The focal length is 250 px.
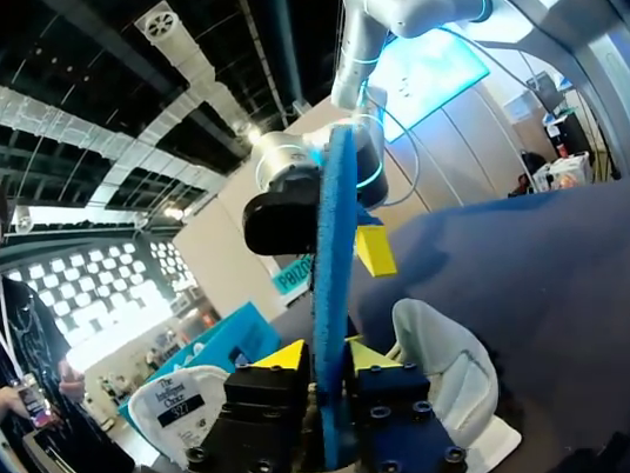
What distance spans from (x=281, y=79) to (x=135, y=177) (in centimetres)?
451.2

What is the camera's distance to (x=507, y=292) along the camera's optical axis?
21.7 cm

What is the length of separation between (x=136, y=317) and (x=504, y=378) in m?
7.570

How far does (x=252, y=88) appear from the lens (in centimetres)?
526.1

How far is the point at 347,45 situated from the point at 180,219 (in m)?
8.039

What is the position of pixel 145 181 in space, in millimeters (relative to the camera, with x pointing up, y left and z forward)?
(1562, 4742, 5642)

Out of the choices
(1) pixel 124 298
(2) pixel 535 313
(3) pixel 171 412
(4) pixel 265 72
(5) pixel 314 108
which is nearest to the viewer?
(3) pixel 171 412

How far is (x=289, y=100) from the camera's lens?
5.904m

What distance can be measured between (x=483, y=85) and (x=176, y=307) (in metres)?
5.573

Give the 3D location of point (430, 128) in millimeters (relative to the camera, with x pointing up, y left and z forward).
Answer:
(1044, -1090, 2036)

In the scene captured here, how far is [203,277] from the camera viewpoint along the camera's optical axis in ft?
8.300

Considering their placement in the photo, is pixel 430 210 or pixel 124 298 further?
pixel 124 298

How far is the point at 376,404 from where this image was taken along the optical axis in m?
0.067

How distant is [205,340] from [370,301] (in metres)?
0.511

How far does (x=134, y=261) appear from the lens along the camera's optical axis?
20.089 ft

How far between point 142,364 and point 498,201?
7154mm

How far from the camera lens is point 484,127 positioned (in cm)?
193.2

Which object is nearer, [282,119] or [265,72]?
[265,72]

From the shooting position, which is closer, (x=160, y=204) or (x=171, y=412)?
(x=171, y=412)

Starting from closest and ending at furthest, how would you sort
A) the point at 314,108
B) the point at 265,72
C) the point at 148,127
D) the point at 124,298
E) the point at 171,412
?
the point at 171,412, the point at 314,108, the point at 148,127, the point at 265,72, the point at 124,298

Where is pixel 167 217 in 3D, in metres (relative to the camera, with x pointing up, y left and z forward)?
(0.657, 4.707, 6.922)

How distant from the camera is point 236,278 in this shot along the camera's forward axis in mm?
2493

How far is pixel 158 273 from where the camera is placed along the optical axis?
256.18 inches
